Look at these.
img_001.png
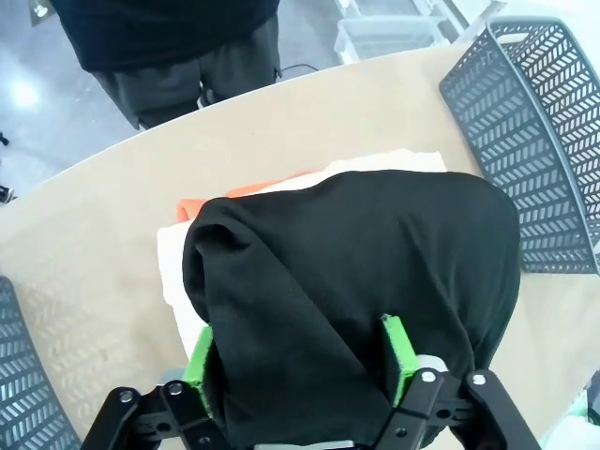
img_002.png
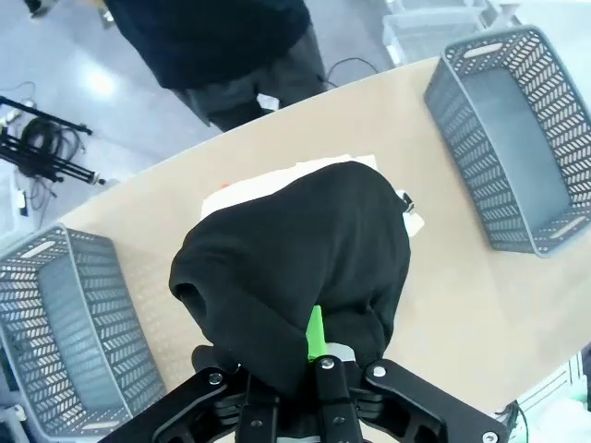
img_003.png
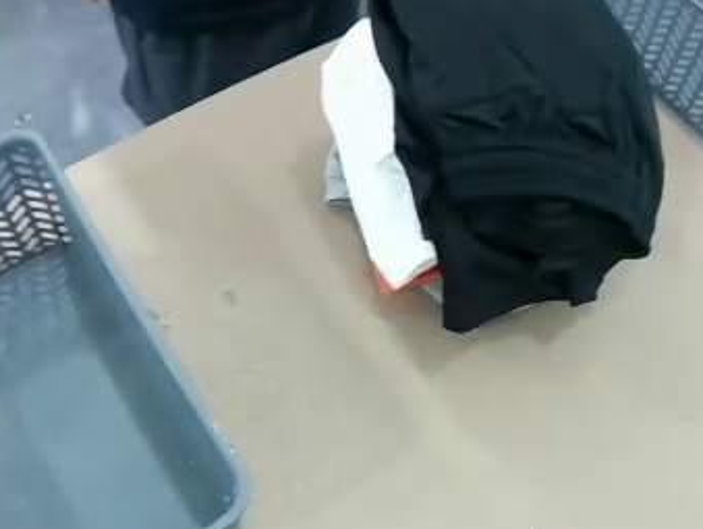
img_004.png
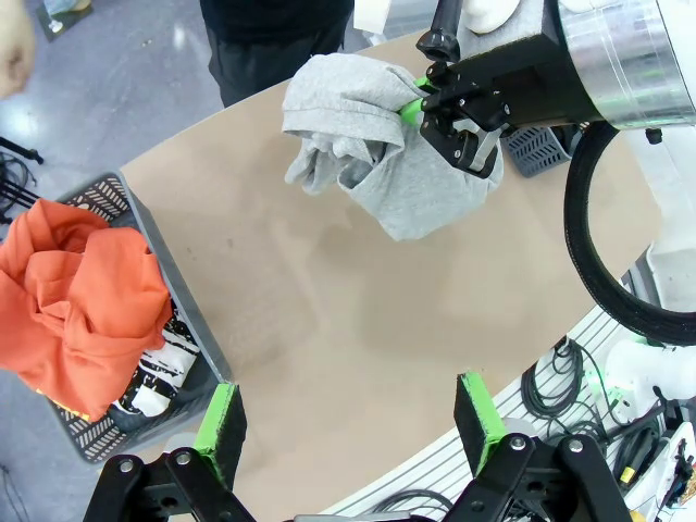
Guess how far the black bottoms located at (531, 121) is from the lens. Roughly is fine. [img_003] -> 44 centimetres
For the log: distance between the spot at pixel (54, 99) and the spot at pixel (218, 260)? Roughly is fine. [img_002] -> 212 centimetres
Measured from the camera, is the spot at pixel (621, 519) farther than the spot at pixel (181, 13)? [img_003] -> no
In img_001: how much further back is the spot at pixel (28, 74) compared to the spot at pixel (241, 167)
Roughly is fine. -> 80 centimetres
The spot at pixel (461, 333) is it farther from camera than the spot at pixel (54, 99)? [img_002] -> no
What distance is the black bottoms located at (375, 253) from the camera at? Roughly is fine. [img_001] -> 13 centimetres
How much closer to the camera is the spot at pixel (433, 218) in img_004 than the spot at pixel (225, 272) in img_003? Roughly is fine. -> 19 centimetres
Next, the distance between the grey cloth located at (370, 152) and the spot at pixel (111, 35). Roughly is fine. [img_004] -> 187 centimetres
